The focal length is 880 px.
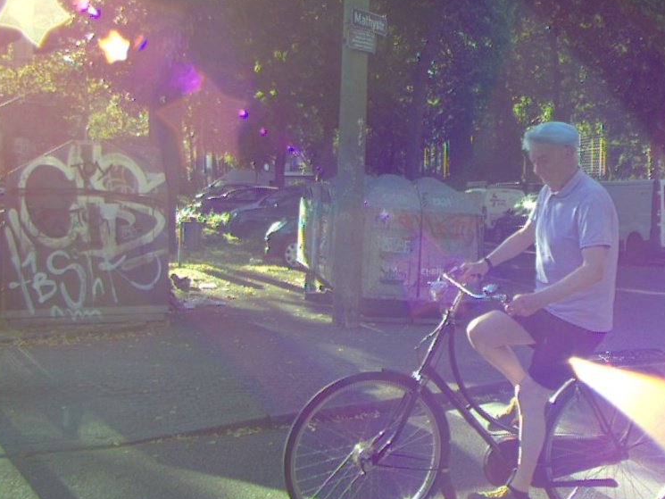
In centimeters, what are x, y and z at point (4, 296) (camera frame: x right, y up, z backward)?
(-325, -44, -880)

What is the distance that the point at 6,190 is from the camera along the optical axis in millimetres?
8709

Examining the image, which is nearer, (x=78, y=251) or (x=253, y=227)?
(x=78, y=251)

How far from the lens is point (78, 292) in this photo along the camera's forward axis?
892 cm

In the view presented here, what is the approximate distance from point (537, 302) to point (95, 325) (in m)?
5.91

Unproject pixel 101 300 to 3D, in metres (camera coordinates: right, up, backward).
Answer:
(-2.34, -0.49, -8.97)

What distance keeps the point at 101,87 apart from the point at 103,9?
57.6 inches

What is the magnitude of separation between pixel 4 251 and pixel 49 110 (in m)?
64.2

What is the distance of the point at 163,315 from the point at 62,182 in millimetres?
1700

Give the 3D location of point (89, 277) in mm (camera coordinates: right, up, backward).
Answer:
(-2453, -261, -8955)

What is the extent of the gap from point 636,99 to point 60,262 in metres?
23.3

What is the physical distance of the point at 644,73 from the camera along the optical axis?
27.8 meters

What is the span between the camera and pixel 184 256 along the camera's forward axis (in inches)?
630

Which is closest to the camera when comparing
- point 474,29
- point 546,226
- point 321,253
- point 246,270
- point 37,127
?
point 546,226

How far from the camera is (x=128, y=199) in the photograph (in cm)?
896

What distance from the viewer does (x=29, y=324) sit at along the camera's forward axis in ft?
28.3

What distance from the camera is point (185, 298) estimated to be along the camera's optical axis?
10700 mm

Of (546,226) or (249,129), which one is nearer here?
(546,226)

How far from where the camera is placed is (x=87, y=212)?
8.89 metres

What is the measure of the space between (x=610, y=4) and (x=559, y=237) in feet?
46.2

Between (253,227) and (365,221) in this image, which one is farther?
(253,227)

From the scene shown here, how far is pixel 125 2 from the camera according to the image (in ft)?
44.2

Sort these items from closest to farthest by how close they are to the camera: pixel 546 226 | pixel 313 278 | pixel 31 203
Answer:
pixel 546 226
pixel 31 203
pixel 313 278
